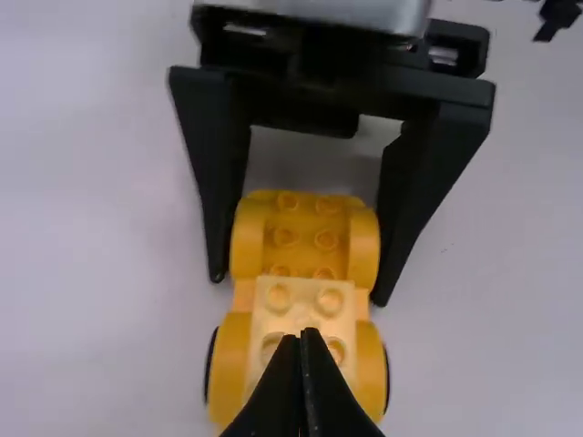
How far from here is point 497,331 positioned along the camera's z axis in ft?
0.505

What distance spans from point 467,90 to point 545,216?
0.110 m

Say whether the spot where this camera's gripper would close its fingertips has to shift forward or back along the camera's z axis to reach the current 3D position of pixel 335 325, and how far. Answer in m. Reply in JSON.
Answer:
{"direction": "forward", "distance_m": 0.021}

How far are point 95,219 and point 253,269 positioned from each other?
85 mm

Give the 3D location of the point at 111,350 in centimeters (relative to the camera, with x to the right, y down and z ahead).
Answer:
(-7.4, 5.1, 13.9)

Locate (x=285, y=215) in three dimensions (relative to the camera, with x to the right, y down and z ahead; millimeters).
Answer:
(-6, -3, 146)

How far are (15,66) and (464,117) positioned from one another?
0.241 meters

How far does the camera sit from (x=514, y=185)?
7.51 inches

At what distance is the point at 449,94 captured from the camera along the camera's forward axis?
0.112 metres

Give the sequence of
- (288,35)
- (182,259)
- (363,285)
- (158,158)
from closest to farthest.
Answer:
1. (288,35)
2. (363,285)
3. (182,259)
4. (158,158)

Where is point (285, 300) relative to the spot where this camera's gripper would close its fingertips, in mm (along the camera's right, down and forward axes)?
(-5, -9, 22)

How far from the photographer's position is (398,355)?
0.146m

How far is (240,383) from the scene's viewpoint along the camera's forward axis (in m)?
0.109

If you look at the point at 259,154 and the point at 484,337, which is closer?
the point at 484,337

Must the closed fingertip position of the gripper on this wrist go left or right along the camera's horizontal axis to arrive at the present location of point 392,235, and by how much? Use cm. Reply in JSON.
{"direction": "right", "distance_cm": 3.4}

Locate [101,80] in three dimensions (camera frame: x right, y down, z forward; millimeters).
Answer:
(-114, -82, 203)

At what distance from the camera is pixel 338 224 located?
0.145m

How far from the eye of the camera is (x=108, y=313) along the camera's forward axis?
14.5 centimetres

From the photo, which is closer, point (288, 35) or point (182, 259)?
point (288, 35)

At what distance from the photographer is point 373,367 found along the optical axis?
11.4cm

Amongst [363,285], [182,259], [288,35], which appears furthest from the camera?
[182,259]

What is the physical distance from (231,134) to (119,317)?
8.9 cm

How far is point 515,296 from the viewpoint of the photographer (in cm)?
16.2

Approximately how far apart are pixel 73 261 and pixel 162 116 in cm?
8.8

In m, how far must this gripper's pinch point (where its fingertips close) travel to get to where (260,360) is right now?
0.021

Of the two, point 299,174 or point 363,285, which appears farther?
point 299,174

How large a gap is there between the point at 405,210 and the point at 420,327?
5.8 cm
